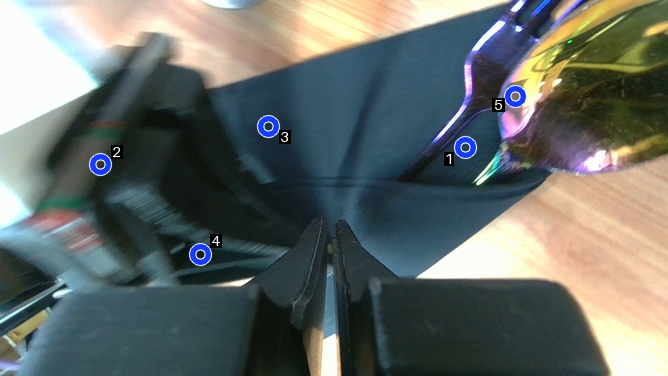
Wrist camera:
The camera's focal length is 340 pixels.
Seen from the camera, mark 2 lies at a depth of 9 centimeters.
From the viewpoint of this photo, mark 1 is 12 centimeters away.
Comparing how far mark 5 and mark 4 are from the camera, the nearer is mark 5.
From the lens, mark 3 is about 17 centimeters away.
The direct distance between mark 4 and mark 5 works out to 14 centimeters.
